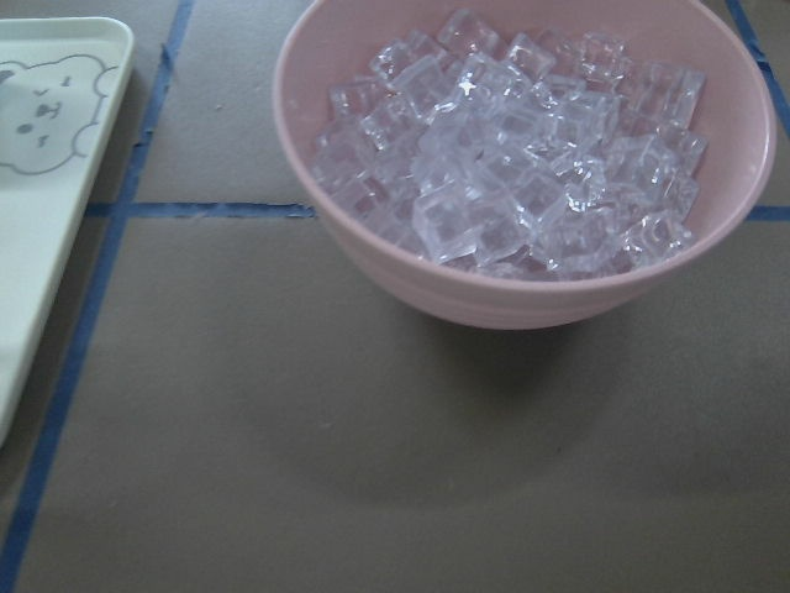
the move from the pink bowl at x=333, y=42 to the ice at x=464, y=33 in camera left/right, up/down, forward/back? right: 0.066m, up: 0.017m and forward: 0.028m
Is the ice at x=464, y=33 narrow enough for the jaws at an opening of 0.01m? Return a boolean. false
